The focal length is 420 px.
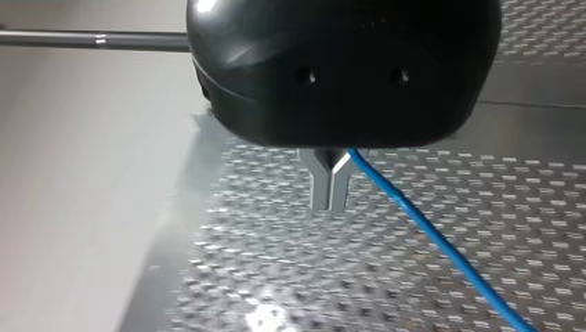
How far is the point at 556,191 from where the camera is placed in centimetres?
37.9

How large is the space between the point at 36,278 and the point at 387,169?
0.399 meters

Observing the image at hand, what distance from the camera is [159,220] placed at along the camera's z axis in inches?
18.38

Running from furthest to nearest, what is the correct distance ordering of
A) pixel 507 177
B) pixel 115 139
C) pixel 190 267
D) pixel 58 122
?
pixel 58 122
pixel 115 139
pixel 190 267
pixel 507 177

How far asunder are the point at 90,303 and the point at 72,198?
0.143 metres

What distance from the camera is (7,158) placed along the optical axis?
573mm

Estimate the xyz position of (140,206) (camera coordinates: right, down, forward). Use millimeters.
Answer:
(-181, 32, 483)

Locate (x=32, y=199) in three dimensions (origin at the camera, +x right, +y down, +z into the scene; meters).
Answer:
(-0.329, 0.026, 0.523)

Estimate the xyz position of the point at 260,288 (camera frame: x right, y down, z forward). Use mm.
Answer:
(-35, 103, 396)

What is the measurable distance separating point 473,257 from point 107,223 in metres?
0.388

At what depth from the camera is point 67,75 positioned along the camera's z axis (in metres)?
0.651

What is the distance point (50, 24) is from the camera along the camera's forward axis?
0.738m

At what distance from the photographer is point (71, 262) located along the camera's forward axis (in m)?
0.464

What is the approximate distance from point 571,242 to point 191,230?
0.355 metres

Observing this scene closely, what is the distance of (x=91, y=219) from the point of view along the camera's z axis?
19.25 inches

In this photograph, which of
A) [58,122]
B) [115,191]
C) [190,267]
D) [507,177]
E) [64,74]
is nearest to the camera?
[507,177]

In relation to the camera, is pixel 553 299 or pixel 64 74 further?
pixel 64 74

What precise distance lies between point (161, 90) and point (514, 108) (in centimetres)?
45.0

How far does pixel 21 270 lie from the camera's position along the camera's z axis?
1.550 ft

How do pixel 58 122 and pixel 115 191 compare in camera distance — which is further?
pixel 58 122

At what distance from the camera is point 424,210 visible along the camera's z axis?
1.303 feet

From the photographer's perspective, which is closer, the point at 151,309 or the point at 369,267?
the point at 369,267
